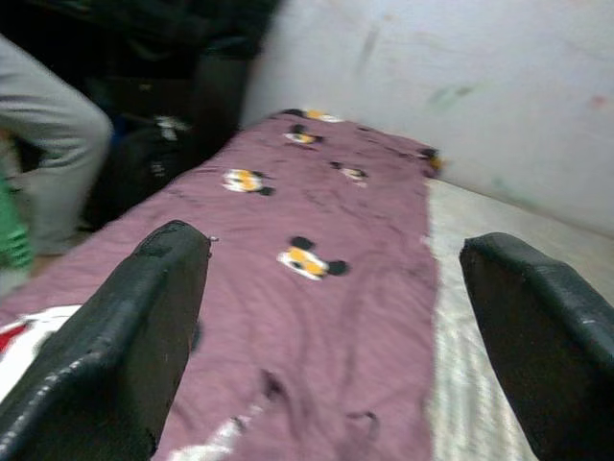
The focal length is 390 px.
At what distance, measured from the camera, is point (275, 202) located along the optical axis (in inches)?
35.64

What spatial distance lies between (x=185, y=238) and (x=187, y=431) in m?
0.396

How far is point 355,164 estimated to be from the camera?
3.888 ft

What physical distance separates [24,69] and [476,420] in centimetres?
109.4

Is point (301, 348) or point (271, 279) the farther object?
point (271, 279)

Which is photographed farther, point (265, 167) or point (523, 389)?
point (265, 167)

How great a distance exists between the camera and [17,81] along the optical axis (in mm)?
836

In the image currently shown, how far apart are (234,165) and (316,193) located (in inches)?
8.82

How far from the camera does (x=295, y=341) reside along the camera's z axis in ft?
1.826

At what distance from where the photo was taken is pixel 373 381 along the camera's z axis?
20.75 inches

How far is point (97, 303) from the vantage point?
0.063 metres

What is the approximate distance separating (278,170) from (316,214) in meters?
0.209

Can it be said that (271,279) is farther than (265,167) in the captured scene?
No

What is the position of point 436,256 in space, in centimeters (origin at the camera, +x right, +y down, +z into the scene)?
(28.9, 6.7, 87.8)

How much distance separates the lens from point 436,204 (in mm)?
1180

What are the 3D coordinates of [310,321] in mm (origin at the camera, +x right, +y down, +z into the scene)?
(4, 145, 601)

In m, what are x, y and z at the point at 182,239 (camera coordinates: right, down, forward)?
(-0.028, 0.003, 0.086)

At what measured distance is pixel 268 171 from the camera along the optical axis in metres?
1.020

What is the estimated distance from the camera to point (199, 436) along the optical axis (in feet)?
1.326

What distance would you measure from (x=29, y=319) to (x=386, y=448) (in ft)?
1.529

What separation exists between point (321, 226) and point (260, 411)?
0.511m

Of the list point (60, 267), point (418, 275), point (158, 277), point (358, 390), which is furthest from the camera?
point (418, 275)

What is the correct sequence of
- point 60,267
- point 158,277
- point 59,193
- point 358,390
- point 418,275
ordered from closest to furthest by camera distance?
point 158,277 < point 358,390 < point 60,267 < point 418,275 < point 59,193
